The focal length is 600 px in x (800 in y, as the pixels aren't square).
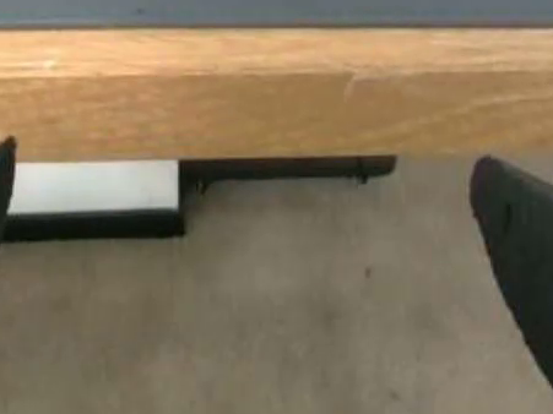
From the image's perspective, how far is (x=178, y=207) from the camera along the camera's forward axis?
1.11 m

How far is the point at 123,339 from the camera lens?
3.259ft

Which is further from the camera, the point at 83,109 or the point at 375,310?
the point at 375,310

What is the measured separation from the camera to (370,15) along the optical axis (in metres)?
0.16

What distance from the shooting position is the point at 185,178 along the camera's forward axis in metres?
1.16

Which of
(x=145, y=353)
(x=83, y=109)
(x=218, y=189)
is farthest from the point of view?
(x=218, y=189)

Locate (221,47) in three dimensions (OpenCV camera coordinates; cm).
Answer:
(-1.4, -3.0, 14.7)

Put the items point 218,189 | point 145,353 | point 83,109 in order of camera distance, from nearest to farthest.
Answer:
point 83,109, point 145,353, point 218,189

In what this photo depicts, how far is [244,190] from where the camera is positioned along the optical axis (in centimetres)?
120.6

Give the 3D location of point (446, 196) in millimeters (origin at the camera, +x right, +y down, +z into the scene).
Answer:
(339, -17, 1268)

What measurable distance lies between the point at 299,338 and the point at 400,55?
90.4 cm

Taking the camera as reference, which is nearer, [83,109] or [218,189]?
[83,109]

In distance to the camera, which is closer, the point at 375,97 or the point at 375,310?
the point at 375,97

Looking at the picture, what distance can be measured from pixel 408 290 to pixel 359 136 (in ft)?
3.25

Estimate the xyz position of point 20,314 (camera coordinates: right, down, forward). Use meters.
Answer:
(-0.445, 0.141, 0.993)

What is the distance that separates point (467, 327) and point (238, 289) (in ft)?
1.30

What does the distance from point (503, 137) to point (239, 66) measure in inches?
2.86

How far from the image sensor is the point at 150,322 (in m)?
1.02

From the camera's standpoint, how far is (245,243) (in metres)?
1.13

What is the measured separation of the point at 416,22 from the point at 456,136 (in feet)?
0.08

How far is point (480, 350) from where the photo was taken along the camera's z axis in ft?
3.48

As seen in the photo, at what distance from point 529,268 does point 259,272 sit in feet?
3.26

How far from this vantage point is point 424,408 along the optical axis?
987 millimetres
